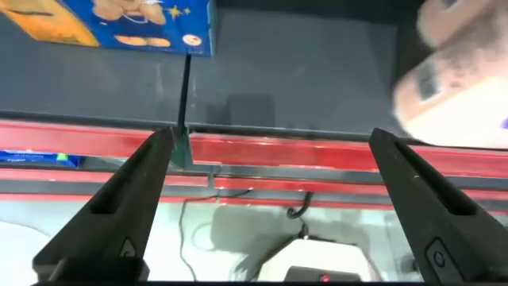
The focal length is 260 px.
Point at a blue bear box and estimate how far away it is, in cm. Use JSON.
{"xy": [119, 20], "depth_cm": 20.8}
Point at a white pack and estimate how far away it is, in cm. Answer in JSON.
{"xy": [460, 87], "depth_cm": 19.4}
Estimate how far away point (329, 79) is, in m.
0.267
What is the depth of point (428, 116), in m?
0.230
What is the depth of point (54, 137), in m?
0.237
